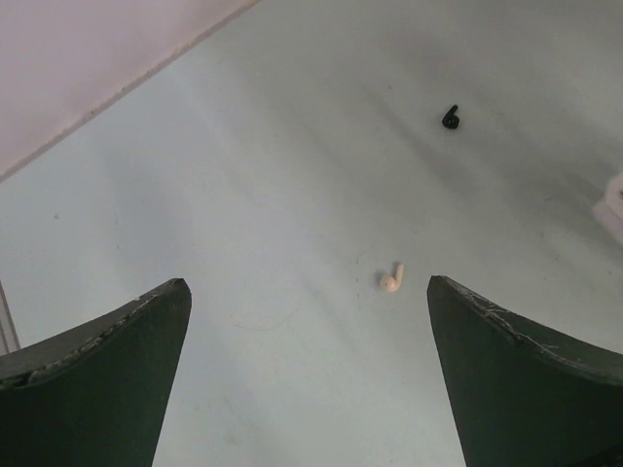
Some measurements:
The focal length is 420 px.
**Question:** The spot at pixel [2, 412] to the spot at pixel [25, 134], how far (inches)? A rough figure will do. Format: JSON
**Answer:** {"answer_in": 25}

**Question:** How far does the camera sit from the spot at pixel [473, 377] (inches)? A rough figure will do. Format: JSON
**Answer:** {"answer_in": 4}

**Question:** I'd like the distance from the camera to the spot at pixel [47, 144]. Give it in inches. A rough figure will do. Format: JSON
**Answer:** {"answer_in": 24}

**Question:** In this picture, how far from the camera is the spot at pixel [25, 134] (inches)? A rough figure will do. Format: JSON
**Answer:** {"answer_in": 23}

